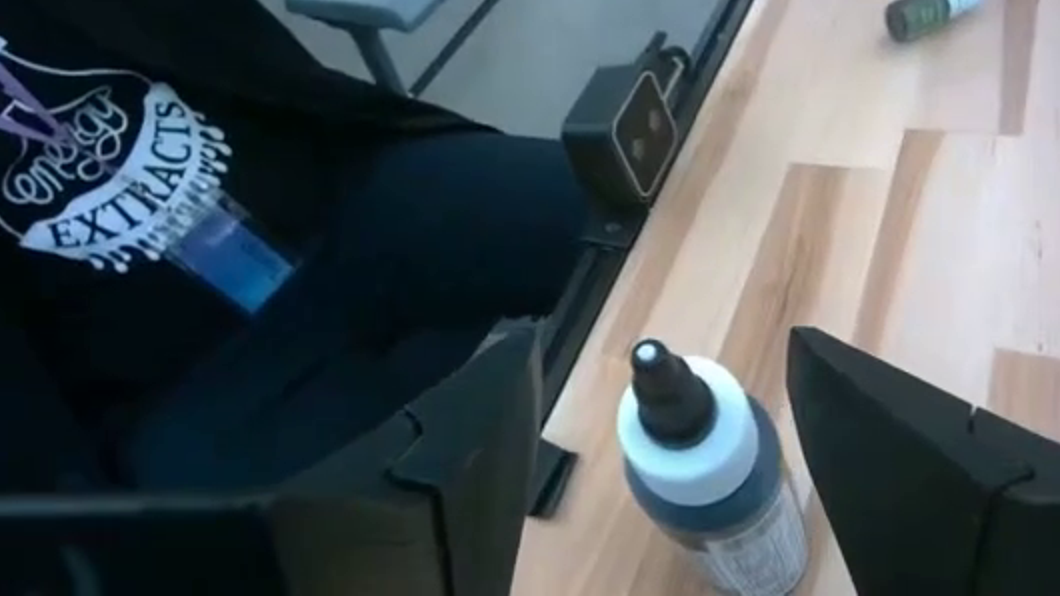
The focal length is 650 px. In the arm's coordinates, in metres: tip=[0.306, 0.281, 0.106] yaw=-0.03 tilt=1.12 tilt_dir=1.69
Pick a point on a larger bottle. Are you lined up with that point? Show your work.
Larger bottle: pixel (705, 463)
Going straight down, the gripper lands at: (673, 371)
Gap right in the image ~ 0.001 m
Gap up in the image ~ -0.009 m
Image right, in the arm's axes = (cos(yaw), sin(yaw)) = (cos(-0.03), sin(-0.03)) = (1.000, -0.030)
Image up, in the arm's axes = (-sin(yaw), cos(yaw)) = (0.030, 1.000)
Move = gap right * image right + gap up * image up = 0.001 * (1.000, -0.030) + (-0.009) * (0.030, 1.000) = (0.001, -0.009) m
Target = tip + move = (0.306, 0.281) + (0.001, -0.009) = (0.307, 0.272) m
Distance to move = sqrt(0.001**2 + (-0.009)**2) = 0.009 m
Lined up (within 0.02 m)? 0.009 < 0.02, so yes
